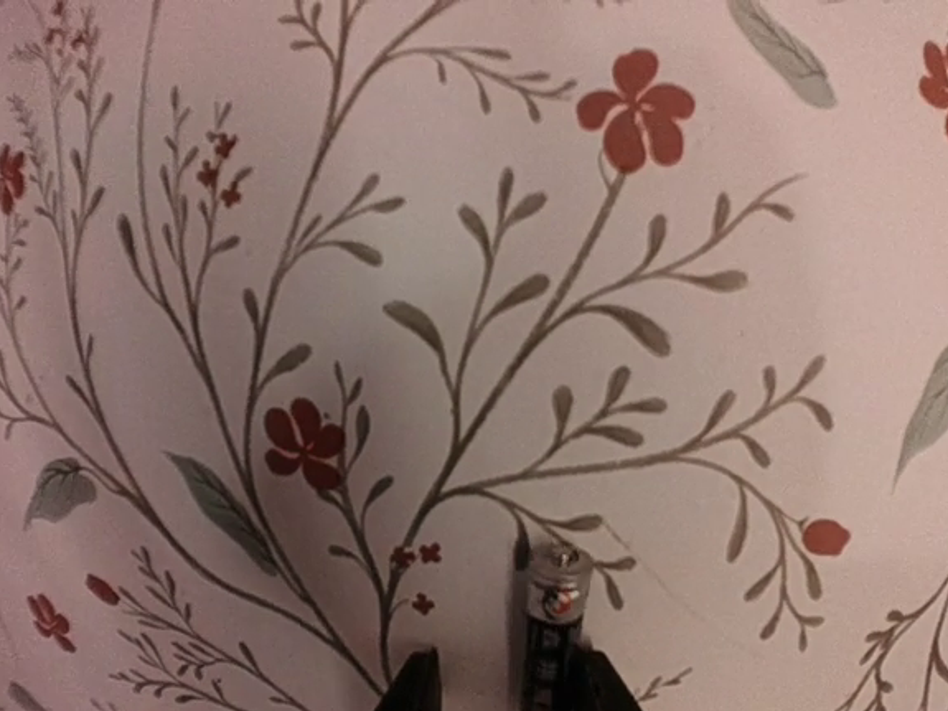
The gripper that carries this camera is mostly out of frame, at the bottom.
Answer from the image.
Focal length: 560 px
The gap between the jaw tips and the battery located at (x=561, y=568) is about 0.03 meters.
